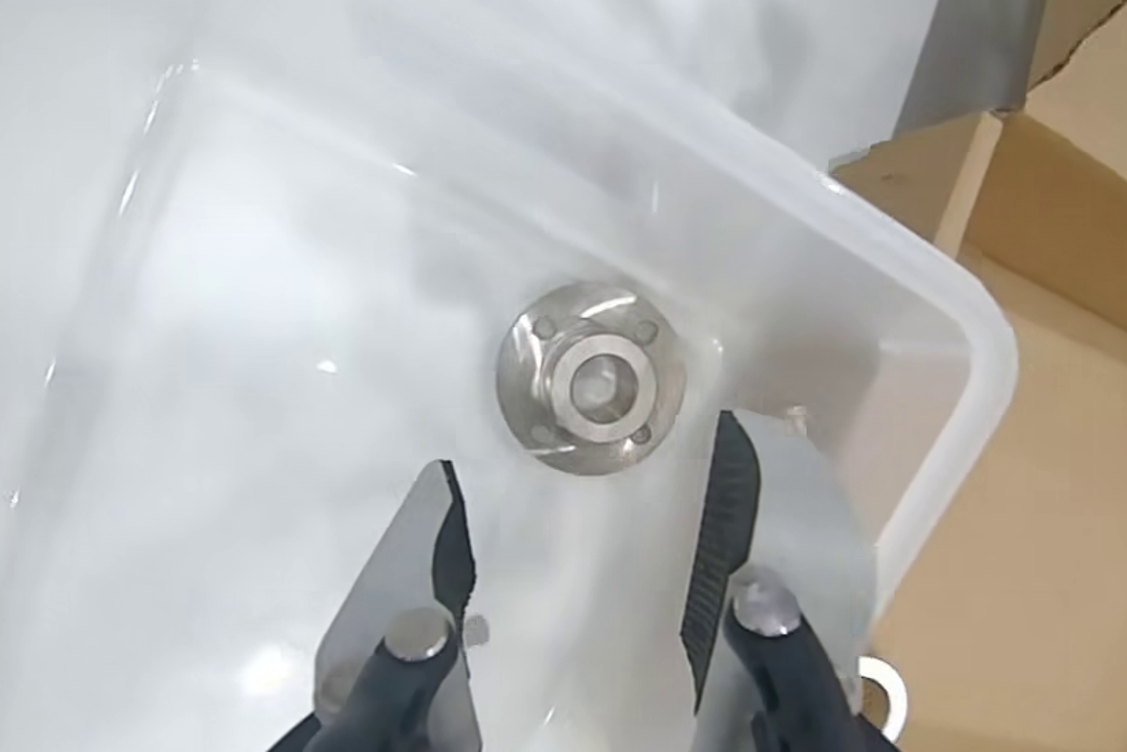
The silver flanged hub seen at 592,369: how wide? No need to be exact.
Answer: about 2 inches
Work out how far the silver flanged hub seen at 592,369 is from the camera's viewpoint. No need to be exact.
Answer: about 8 inches
